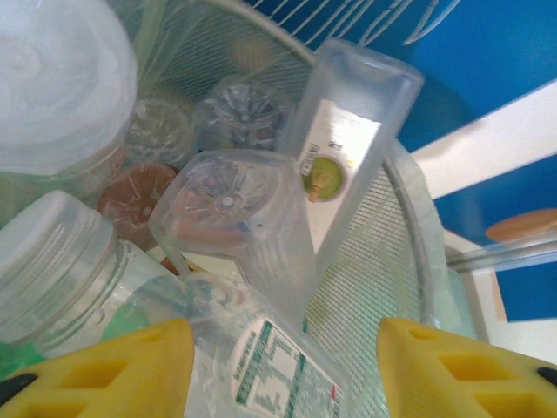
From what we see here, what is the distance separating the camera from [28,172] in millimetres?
111

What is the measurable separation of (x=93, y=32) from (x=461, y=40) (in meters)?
0.27

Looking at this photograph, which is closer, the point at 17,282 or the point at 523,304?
the point at 17,282

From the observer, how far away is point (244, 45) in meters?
0.20

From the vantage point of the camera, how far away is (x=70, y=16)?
124 mm

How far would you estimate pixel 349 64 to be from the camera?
177 millimetres

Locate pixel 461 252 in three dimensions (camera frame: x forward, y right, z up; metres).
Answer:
(0.702, 0.377, -0.092)

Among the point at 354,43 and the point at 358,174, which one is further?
the point at 354,43

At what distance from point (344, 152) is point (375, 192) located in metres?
0.10

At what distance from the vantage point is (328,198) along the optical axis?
19.4 cm

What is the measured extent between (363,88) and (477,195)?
15.76 inches

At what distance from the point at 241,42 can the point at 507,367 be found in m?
0.20

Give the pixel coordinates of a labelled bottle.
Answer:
(262, 375)

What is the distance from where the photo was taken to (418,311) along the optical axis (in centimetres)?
23.0

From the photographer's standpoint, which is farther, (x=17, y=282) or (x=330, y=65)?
(x=330, y=65)

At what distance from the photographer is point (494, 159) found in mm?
415

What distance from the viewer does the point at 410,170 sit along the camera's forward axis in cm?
24.6

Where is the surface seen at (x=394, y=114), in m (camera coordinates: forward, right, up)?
(0.180, 0.061, 0.050)
